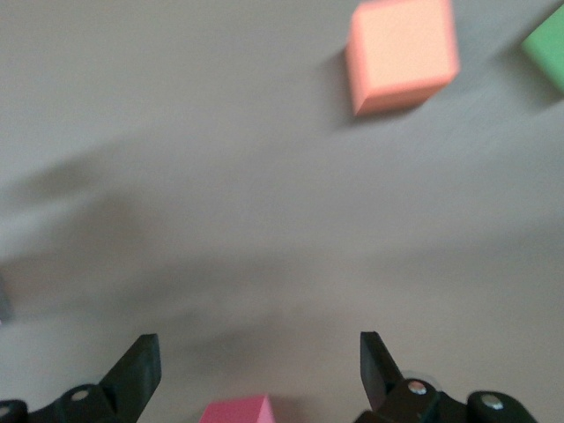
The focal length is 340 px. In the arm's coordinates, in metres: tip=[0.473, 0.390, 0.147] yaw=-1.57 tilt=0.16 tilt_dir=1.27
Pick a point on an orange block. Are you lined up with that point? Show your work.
Orange block: at (403, 52)
Spot straight below the gripper: (294, 268)
Gap right in the image ≈ 0.081 m
Gap up in the image ≈ 0.161 m
Image right, in the arm's axes = (cos(yaw), sin(yaw)) = (cos(-1.57), sin(-1.57)) = (0.001, -1.000)
Image up, in the arm's axes = (-sin(yaw), cos(yaw)) = (1.000, 0.001)
Move = gap right × image right + gap up × image up = 0.081 × (0.001, -1.000) + 0.161 × (1.000, 0.001) = (0.161, -0.081) m
New position = tip + move = (0.473, 0.390) + (0.161, -0.081) = (0.634, 0.309) m
Length of the move = √(0.161² + (-0.081)²) = 0.180 m
Lined up (within 0.02 m)? 0.180 ≥ 0.02, so no
